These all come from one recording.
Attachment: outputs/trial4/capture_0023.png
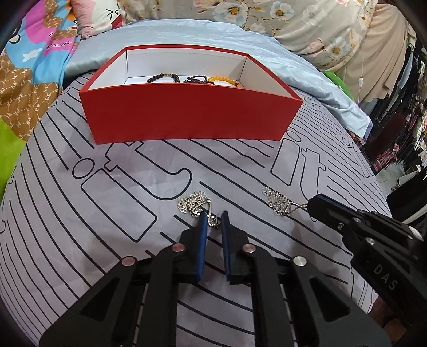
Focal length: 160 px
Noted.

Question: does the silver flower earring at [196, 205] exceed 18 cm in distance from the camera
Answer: No

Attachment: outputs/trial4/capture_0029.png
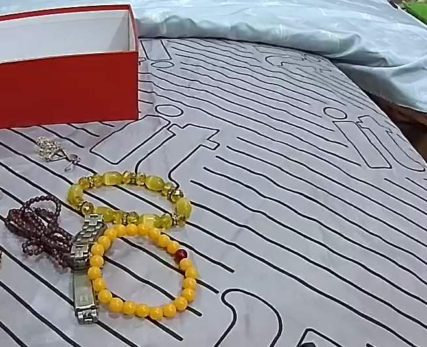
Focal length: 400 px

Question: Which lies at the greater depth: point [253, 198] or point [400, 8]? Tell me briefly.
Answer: My answer is point [400, 8].

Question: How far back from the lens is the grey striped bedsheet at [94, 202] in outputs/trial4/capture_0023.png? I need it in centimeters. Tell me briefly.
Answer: I'd estimate 11.0 cm.

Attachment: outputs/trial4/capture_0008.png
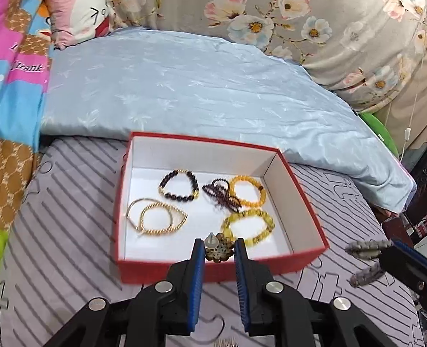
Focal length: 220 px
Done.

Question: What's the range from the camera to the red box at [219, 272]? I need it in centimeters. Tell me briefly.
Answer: Roughly 20.0 cm.

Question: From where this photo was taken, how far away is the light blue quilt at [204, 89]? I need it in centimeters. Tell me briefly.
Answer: 51.3 cm or so.

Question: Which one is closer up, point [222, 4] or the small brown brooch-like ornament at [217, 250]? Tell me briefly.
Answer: I'd say the small brown brooch-like ornament at [217, 250].

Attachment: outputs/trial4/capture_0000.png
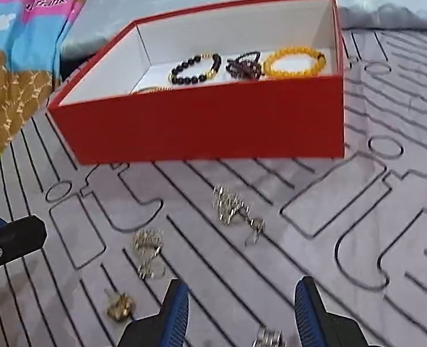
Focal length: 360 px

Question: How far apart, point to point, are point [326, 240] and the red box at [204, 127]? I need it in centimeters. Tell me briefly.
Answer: Somewhere around 11.3 cm.

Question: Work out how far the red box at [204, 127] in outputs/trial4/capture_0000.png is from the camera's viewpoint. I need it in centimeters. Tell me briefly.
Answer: About 25.0 cm.

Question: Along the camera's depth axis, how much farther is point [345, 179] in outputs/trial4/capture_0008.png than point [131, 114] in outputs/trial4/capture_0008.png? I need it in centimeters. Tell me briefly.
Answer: 13.8 cm.

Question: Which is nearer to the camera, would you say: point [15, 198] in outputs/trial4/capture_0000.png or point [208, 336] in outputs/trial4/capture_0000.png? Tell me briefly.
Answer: point [208, 336] in outputs/trial4/capture_0000.png

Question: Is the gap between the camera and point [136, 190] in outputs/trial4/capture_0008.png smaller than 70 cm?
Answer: Yes

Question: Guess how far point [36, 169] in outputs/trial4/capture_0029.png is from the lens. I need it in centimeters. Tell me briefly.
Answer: It's 29.2 cm away.

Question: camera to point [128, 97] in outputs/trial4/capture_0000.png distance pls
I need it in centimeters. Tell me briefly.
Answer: The depth is 24.3 cm.

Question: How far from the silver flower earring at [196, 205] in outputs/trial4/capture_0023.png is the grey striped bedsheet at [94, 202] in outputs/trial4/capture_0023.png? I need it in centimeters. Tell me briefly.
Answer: Looks like 9.0 cm.

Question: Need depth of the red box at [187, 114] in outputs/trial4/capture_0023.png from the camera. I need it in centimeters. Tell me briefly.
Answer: That's 14.4 cm.

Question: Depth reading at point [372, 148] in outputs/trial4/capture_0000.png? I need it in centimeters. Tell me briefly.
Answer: 23.8 cm.

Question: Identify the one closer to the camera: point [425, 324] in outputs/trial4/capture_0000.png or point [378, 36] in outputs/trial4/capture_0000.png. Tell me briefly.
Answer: Looks like point [425, 324] in outputs/trial4/capture_0000.png.

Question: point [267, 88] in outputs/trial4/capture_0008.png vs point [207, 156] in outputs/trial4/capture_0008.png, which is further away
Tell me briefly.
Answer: Point [267, 88] in outputs/trial4/capture_0008.png is the farther one.

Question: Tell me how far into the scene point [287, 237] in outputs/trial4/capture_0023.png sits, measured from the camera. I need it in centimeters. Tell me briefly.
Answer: Point [287, 237] in outputs/trial4/capture_0023.png sits about 13.3 cm away.

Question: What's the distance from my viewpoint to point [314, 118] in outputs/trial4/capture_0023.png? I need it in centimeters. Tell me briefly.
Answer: Estimated at 28.3 cm.

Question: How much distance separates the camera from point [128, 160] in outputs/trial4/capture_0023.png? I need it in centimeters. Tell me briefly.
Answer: The depth is 14.3 cm.

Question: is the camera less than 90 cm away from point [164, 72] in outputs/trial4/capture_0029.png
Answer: Yes

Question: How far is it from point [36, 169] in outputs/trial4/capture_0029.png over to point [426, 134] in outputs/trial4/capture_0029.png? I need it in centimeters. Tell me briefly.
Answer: They're about 64.4 cm apart.

